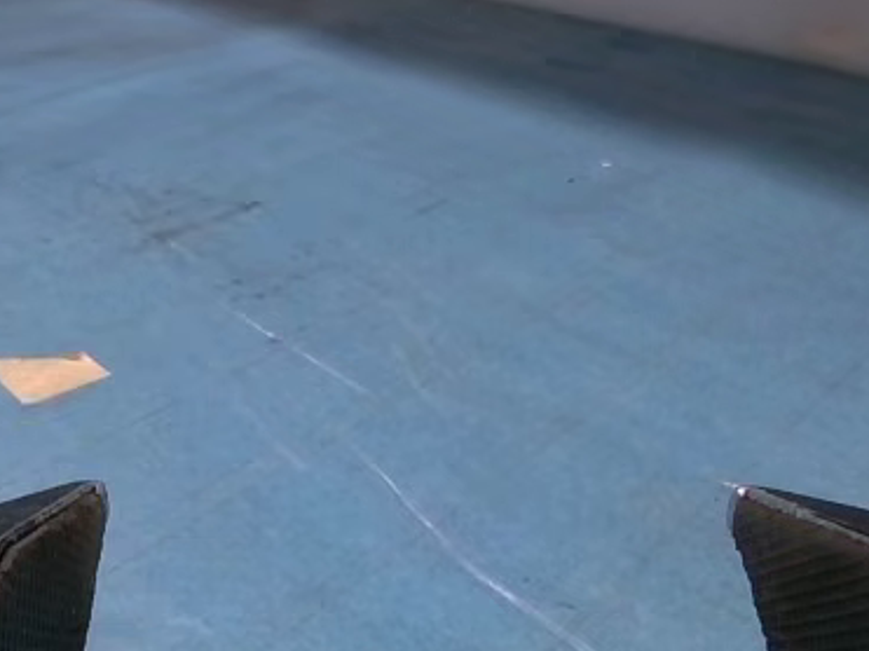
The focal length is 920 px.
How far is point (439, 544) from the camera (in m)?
0.199
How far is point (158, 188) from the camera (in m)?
0.355
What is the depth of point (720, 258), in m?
0.299
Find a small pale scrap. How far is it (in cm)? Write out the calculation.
Position in the image: (31, 378)
Opposite edges: (2, 382), (107, 376)
Size in pixels = √((107 − 2)² + (382 − 376)²) = 105 px
Real size ≈ 2.9 cm
Depth = focal length × real size / size in pixels = 920 × 2.9 / 105 = 25.4 cm
